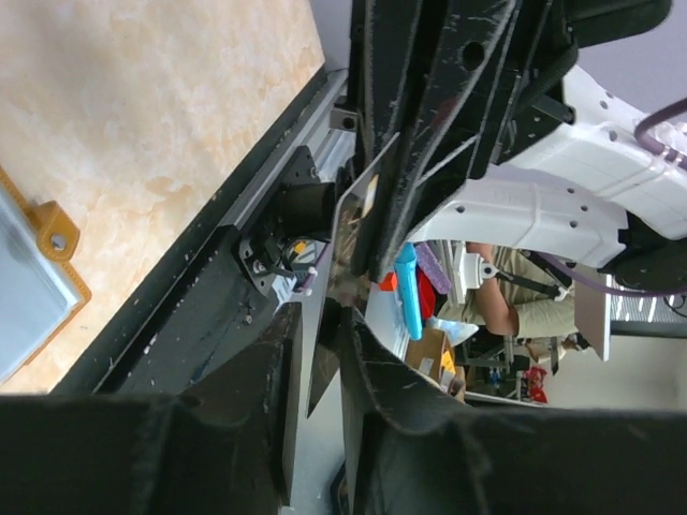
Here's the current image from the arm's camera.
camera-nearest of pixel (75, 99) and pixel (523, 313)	pixel (75, 99)
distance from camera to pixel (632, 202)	362 mm
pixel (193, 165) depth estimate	389 mm
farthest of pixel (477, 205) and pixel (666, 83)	pixel (666, 83)
